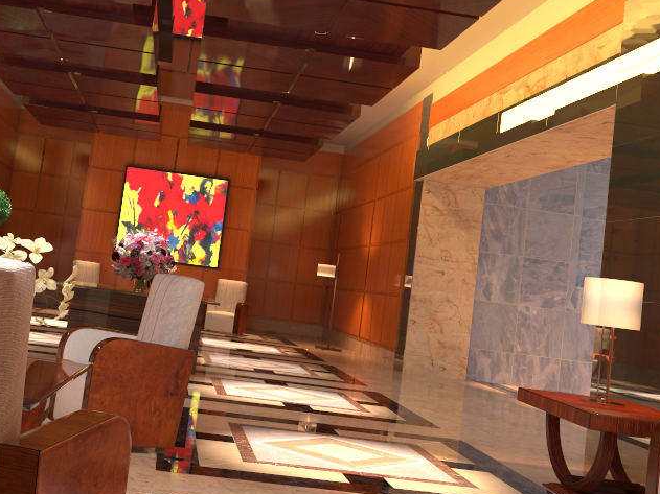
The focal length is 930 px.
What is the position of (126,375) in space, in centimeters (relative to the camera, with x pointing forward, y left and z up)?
(488, 108, -68)

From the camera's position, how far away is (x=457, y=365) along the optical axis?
13329 mm

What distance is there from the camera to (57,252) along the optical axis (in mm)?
19100

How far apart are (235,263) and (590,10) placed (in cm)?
1036

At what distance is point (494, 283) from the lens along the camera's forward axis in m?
13.6

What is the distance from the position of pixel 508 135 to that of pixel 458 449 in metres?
4.12

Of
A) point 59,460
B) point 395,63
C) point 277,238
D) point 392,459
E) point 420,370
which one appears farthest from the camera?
point 277,238

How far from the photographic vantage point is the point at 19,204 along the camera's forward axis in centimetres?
1897

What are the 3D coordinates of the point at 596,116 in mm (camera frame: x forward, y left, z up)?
(7975, -2244, 1110)

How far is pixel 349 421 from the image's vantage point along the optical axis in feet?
24.3

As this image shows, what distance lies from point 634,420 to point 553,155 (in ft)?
18.0

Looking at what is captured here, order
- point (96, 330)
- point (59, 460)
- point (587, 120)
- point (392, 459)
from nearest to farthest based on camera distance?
point (59, 460) → point (96, 330) → point (392, 459) → point (587, 120)

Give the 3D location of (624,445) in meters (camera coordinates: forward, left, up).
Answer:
(6.75, -2.04, -1.37)

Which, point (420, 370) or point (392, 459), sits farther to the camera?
point (420, 370)

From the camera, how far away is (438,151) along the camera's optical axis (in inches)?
487

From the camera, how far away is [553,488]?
5.62m

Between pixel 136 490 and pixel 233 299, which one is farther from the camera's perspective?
pixel 233 299

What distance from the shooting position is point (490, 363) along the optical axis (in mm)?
13558

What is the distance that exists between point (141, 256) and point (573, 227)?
23.5 feet

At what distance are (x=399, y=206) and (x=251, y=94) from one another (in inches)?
142

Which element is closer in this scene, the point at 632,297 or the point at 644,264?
the point at 632,297

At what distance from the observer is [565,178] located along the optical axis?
13.8 metres

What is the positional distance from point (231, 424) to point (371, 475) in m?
1.43
